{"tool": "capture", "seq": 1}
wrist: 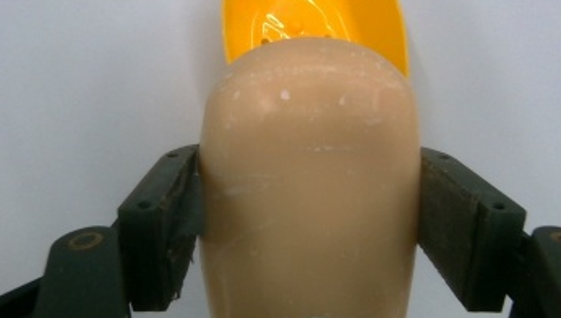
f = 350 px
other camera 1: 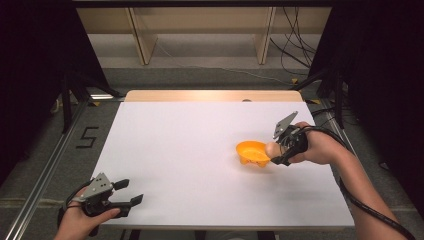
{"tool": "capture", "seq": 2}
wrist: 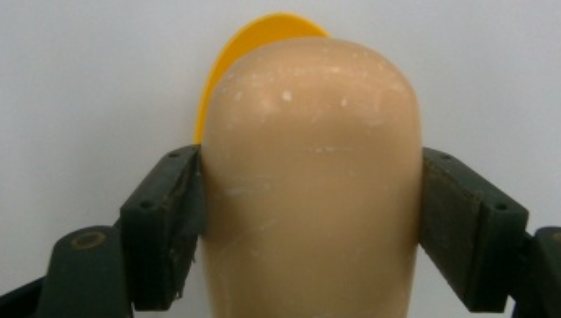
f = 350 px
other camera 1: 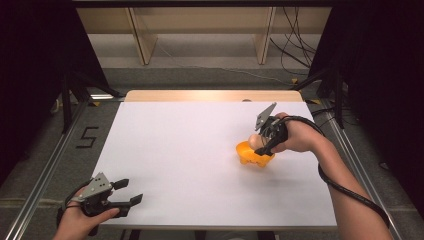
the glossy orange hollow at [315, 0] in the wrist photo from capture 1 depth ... 168mm
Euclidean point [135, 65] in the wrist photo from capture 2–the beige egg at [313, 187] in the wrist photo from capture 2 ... 144mm
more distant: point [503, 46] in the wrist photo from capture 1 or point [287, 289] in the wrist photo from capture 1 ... Point [503, 46] in the wrist photo from capture 1
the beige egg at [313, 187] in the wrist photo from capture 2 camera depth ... 79mm
